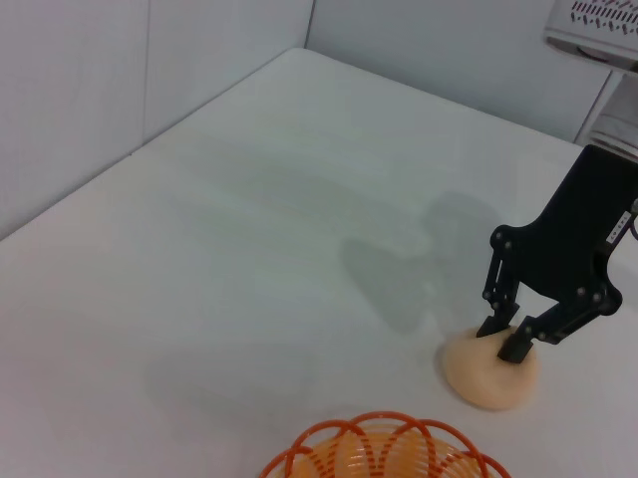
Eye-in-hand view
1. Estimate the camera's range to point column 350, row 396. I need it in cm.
38.8 cm
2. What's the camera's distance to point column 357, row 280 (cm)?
47.9 cm
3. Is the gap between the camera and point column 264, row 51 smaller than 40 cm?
no
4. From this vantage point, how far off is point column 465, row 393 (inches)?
15.9 in
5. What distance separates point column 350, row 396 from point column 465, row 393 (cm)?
7.9 cm
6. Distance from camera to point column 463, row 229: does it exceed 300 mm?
yes
